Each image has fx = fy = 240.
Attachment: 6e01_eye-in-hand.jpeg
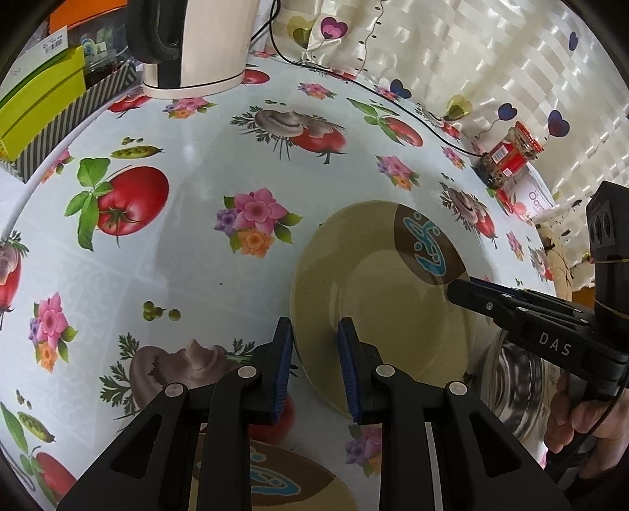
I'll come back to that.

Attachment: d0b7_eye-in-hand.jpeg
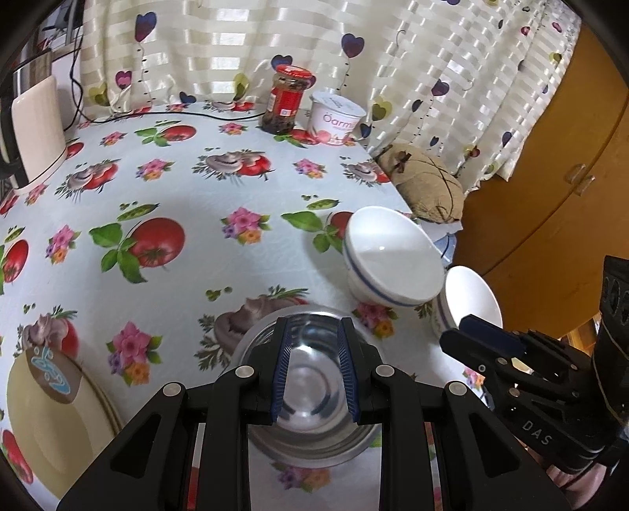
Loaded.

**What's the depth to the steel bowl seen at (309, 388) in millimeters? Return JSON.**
{"value_mm": 192}

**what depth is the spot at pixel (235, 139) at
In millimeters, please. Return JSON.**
{"value_mm": 365}

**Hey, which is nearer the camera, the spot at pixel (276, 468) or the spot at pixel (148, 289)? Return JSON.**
{"value": "spot at pixel (276, 468)"}

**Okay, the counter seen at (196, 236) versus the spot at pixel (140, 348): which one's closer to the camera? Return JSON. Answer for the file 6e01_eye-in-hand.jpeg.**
{"value": "spot at pixel (140, 348)"}

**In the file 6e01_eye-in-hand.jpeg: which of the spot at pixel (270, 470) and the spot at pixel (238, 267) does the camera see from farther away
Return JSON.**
{"value": "spot at pixel (238, 267)"}

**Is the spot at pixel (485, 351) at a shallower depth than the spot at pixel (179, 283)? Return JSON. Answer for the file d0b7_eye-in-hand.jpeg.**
{"value": true}

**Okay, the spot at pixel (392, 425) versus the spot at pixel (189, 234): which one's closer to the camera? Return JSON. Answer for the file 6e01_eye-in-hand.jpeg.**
{"value": "spot at pixel (392, 425)"}

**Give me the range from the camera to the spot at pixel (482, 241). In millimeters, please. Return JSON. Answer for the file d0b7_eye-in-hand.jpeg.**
{"value_mm": 819}

